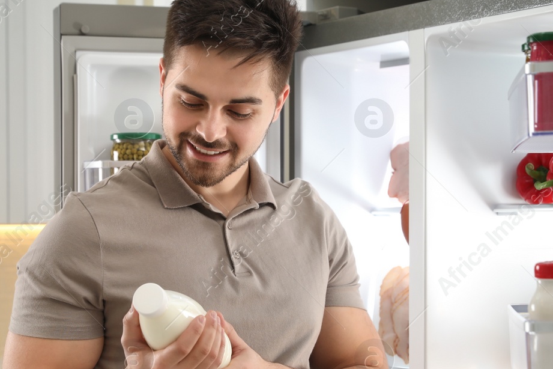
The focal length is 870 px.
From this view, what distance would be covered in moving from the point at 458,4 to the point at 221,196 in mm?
555

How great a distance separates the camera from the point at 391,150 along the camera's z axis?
1.81m

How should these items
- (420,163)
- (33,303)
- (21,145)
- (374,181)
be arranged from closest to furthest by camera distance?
(33,303) < (420,163) < (374,181) < (21,145)

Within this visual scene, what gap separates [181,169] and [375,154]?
792mm

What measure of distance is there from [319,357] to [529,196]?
0.60 metres

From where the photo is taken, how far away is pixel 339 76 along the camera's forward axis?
1.77 m

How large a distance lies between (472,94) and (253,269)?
2.20 feet

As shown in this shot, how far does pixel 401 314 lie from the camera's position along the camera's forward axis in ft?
5.39

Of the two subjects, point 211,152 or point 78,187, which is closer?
point 211,152

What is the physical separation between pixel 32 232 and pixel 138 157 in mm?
1144

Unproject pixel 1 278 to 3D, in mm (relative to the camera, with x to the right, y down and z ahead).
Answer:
(-871, 297, 2714)

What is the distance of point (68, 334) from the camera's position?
97 centimetres

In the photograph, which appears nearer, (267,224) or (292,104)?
(267,224)

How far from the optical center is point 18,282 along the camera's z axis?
1019mm

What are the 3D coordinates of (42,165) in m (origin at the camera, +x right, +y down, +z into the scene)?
(-0.65, -0.05, 2.39)

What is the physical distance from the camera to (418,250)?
149 centimetres

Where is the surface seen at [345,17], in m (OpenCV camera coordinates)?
(0.13, -0.32, 1.70)

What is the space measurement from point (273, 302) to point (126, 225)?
0.20 m

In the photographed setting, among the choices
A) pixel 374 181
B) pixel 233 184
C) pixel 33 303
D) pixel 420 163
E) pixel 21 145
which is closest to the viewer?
pixel 33 303

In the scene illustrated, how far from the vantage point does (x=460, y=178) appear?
154 cm

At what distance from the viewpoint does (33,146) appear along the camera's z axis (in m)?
2.40

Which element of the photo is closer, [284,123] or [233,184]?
[233,184]

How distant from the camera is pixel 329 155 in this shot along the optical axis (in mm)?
1771
